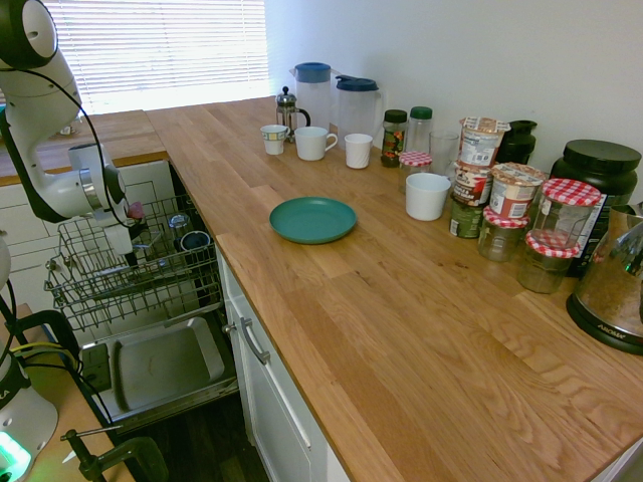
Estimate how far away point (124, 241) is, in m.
0.942
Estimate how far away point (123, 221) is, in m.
0.939
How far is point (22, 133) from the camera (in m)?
0.682
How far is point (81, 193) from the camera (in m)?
0.820
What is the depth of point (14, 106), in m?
0.655
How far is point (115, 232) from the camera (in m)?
0.927
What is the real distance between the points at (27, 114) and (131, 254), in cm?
46.4
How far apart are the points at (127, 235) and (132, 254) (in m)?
0.127
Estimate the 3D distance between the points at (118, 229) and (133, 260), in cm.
15.9
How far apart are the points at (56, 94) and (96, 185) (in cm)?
22.1
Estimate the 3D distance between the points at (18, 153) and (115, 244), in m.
0.287
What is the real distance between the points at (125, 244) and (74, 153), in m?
0.231
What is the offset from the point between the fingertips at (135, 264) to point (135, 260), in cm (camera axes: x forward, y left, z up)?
-1.9, -0.9, 1.2
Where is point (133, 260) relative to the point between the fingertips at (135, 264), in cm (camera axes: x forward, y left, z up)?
-2.2, -0.5, 1.2
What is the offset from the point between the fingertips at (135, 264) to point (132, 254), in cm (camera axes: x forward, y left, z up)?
-3.5, -0.9, 2.9
